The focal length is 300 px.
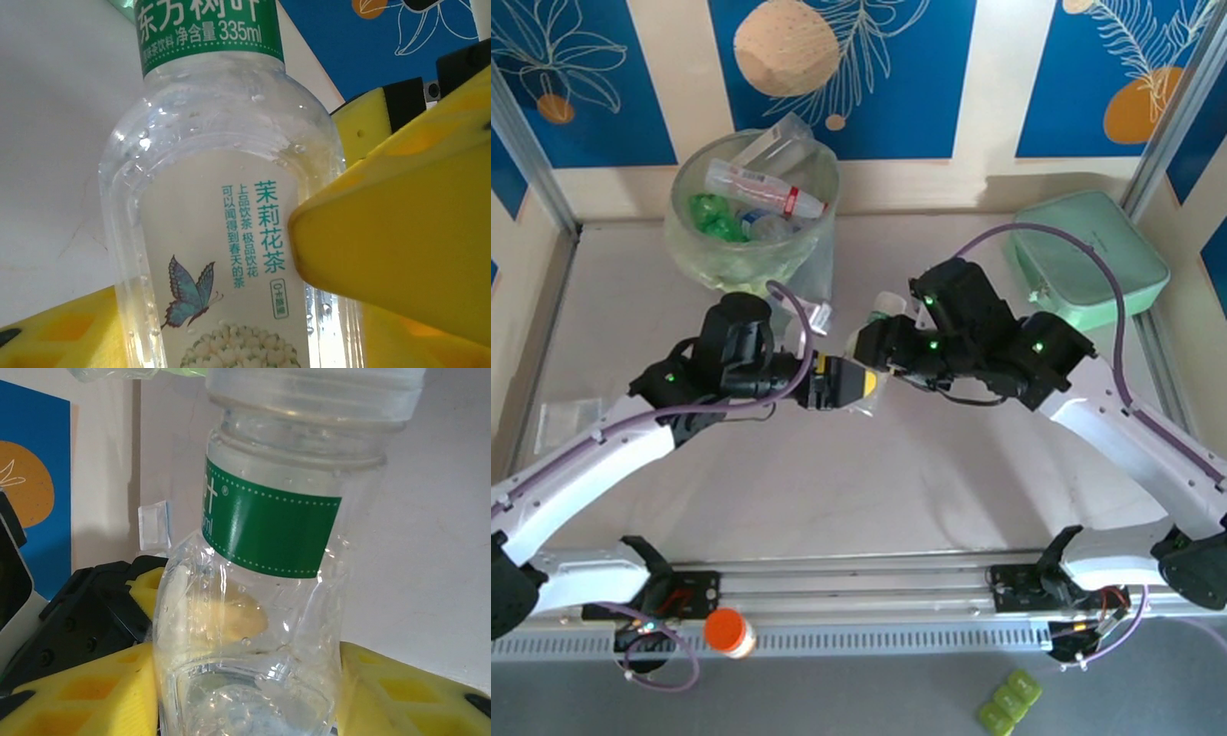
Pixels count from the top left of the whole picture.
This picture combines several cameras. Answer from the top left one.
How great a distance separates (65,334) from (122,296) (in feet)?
0.047

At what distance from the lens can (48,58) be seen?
35.9cm

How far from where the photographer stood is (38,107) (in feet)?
1.080

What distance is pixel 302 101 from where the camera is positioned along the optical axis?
7.0cm

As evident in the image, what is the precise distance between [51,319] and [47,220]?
27.1 cm

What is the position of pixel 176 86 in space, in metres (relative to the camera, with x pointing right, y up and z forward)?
(-0.015, 0.021, 0.066)

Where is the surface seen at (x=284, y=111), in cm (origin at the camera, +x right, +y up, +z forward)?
(0.8, 1.6, 6.5)

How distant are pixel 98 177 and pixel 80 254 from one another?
0.090m

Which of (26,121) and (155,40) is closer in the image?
(155,40)

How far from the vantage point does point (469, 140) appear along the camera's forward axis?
4.1 cm

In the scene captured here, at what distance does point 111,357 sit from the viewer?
60 mm

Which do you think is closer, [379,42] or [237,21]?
[237,21]

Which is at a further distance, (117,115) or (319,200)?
(117,115)

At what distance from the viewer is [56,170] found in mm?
317

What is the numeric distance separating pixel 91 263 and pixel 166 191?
0.297 m

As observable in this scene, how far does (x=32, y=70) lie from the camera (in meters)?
0.341

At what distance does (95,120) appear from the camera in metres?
0.370
